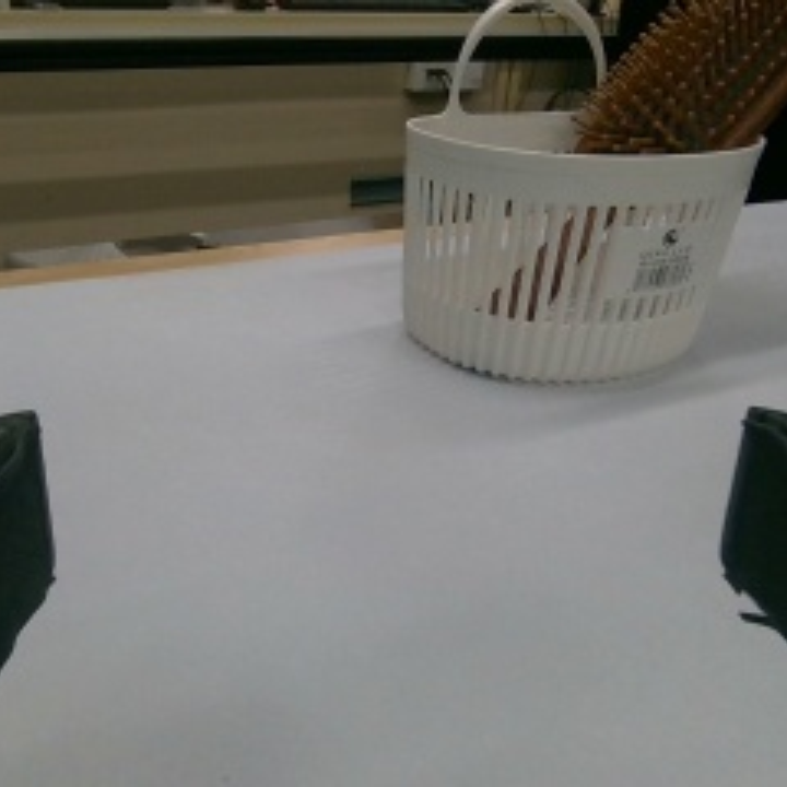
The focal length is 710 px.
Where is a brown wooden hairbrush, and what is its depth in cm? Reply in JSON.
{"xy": [709, 73], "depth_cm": 32.3}
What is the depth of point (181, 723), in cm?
17.2
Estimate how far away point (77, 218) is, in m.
1.42
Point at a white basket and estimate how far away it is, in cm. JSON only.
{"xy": [565, 244], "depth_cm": 28.5}
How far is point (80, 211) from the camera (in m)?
1.41
